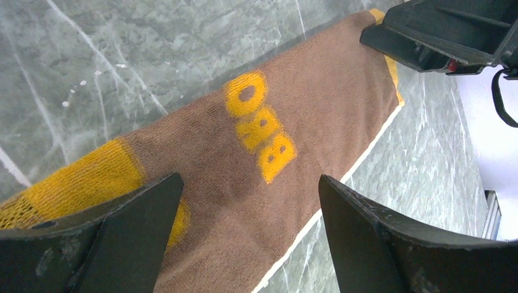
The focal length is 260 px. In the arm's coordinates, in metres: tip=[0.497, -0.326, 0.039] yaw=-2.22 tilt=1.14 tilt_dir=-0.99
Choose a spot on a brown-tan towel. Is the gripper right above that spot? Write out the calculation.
Brown-tan towel: pixel (281, 129)
Where the gripper would land: (227, 179)
Gap right in the image: about 0.045 m
Gap up in the image: about 0.039 m
Image right, in the arm's axes = (cos(yaw), sin(yaw)) = (cos(-2.22), sin(-2.22)) = (-0.605, -0.797)
Image up, in the arm's axes = (-sin(yaw), cos(yaw)) = (0.797, -0.605)
Move = gap right * image right + gap up * image up = 0.045 * (-0.605, -0.797) + 0.039 * (0.797, -0.605) = (0.004, -0.059) m
Goal = tip + move = (0.497, -0.326) + (0.004, -0.059) = (0.501, -0.385) m
Length of the move = sqrt(0.004^2 + (-0.059)^2) = 0.059 m
Lined up (within 0.02 m)? 0.059 >= 0.02, so no
